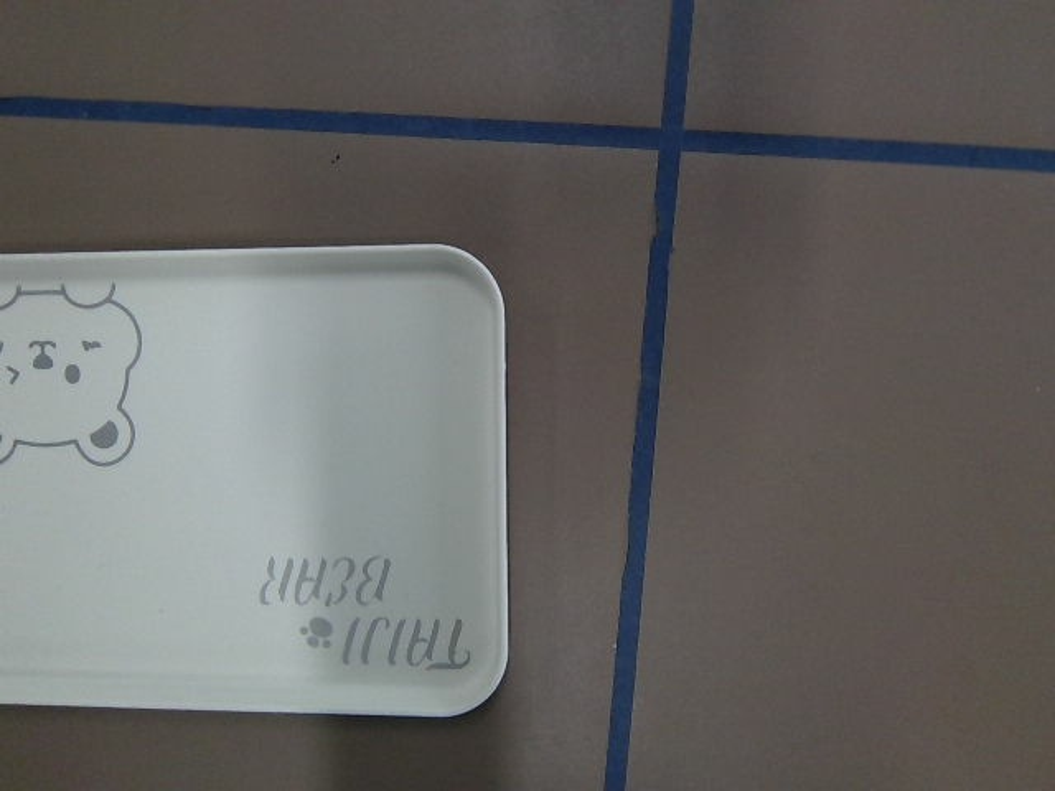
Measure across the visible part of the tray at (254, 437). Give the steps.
Physical size ≈ 22.4 cm
Edges: (253, 249), (253, 709)
Size in pixels = 709 - 249 = 460 px
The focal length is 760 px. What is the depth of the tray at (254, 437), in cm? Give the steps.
Distance from the camera = focal length × physical size / size in pixels = 760 × 22.4 / 460 = 37.0 cm
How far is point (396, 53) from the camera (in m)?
0.366
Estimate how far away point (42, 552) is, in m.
0.384
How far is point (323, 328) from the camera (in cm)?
37.0
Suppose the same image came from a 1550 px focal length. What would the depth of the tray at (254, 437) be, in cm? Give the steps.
Distance from the camera = focal length × physical size / size in pixels = 1550 × 22.4 / 460 = 75.5 cm
